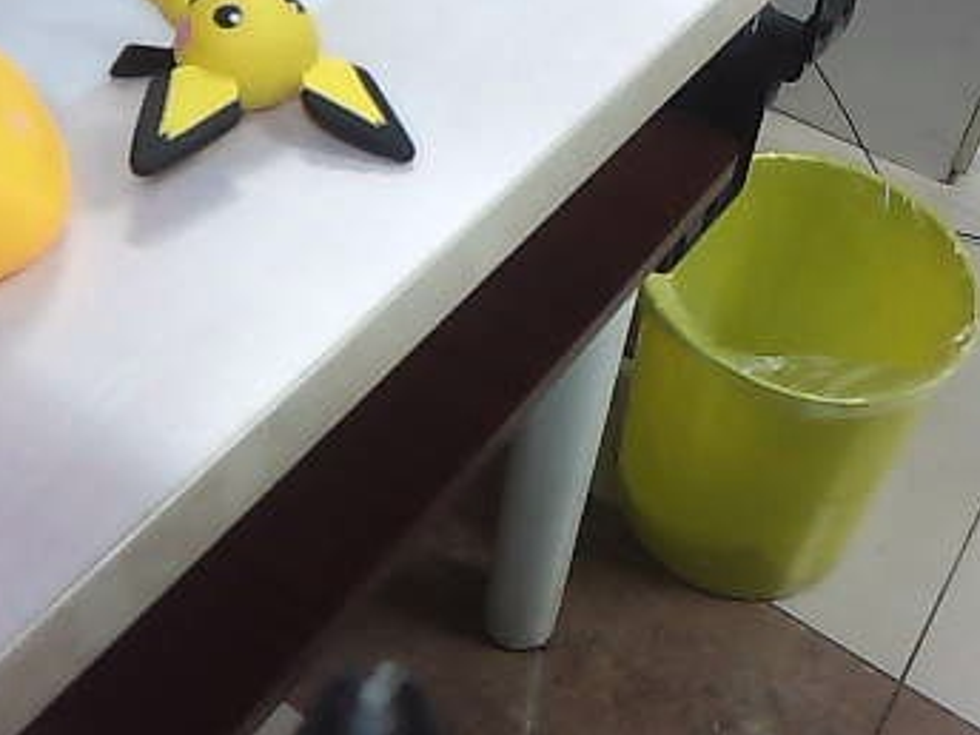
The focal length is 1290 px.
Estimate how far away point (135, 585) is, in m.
0.225
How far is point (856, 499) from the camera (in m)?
1.006
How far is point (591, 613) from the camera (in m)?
1.054
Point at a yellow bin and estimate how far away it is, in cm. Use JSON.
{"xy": [801, 337], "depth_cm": 110.1}
